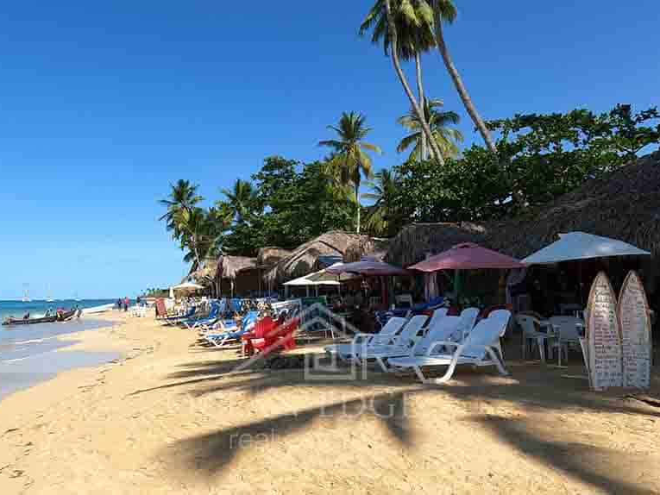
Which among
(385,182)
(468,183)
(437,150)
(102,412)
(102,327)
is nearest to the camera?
(102,412)

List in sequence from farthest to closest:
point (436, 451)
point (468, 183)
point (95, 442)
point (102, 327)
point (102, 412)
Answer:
point (102, 327) > point (468, 183) > point (102, 412) > point (95, 442) > point (436, 451)

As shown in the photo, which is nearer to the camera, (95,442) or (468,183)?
(95,442)

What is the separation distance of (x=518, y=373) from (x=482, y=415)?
202 centimetres

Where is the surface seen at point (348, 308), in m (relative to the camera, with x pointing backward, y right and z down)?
(-12.64, 0.46, 1.55)

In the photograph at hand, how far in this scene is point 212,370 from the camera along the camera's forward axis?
7704 millimetres

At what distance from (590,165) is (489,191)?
2.71 m

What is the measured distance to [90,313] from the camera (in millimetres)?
47952

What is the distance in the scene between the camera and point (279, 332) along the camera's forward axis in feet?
29.5

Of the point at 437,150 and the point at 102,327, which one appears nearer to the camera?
the point at 437,150

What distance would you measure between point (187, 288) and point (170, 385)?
80.6 feet

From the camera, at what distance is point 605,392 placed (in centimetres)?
500

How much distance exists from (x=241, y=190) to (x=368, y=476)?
31889 mm

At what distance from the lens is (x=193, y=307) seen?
2060 cm

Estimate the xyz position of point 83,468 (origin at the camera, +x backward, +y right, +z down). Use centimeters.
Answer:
(-387, -201, 180)

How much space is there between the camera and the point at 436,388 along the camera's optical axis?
5.25 meters

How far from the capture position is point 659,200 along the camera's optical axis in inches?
343

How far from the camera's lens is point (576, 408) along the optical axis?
4.48m

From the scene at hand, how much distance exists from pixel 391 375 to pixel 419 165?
1168cm

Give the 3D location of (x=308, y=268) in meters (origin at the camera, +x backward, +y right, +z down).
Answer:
(-16.24, -0.74, 0.70)

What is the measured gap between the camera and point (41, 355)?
543 inches

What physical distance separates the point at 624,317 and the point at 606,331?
8.5 inches

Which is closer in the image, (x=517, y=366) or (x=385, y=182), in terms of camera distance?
(x=517, y=366)
